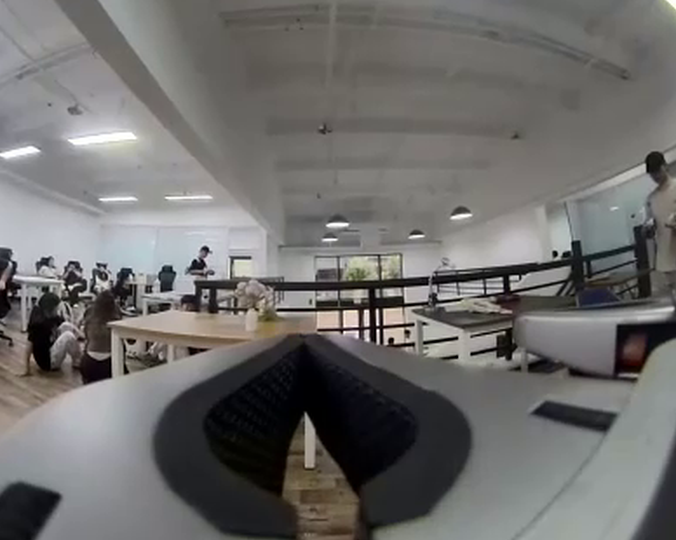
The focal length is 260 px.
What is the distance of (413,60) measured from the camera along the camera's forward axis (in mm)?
2537

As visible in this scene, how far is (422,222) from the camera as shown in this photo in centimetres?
753.7

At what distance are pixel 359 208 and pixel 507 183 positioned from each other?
4.034 m

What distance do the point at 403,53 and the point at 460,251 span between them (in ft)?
19.514

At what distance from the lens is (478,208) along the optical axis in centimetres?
719.3

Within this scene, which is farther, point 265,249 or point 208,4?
point 265,249

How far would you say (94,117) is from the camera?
105.67 inches

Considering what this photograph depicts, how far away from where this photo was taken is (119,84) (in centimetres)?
214.8

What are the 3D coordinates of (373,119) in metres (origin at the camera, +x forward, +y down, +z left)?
(3.912, -2.448, -0.670)

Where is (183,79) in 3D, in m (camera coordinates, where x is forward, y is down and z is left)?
(1.230, -1.232, 0.992)

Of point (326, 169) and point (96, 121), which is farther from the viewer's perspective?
point (326, 169)

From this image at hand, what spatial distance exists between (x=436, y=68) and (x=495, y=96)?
132.7cm

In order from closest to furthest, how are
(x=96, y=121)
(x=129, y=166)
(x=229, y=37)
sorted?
1. (x=229, y=37)
2. (x=96, y=121)
3. (x=129, y=166)

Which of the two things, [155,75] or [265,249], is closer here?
[155,75]

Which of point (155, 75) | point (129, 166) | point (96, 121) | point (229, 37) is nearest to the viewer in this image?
point (155, 75)

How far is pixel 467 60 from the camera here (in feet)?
8.214

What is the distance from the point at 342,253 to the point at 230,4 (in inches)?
241.61

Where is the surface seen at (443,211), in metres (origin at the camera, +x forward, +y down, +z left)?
(7.593, -1.622, -3.150)

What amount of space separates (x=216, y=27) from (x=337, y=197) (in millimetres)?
5631

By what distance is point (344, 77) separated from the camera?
9.088 ft

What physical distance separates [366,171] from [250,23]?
4470 millimetres

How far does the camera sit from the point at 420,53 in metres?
2.407

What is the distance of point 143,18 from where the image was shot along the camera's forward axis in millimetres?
684
